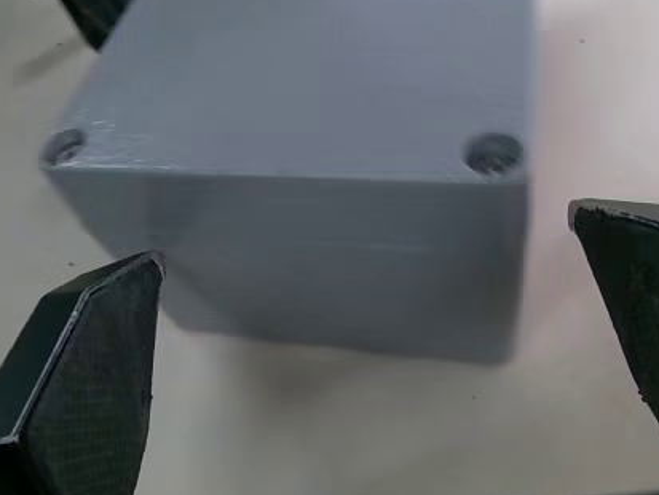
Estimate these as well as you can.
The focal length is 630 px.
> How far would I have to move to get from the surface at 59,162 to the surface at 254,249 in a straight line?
0.036 m.
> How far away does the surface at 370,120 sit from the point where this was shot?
0.095 m.
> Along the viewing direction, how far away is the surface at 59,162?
0.102 m.
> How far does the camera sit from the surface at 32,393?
0.064 m.
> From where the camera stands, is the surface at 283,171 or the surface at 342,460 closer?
The surface at 283,171.
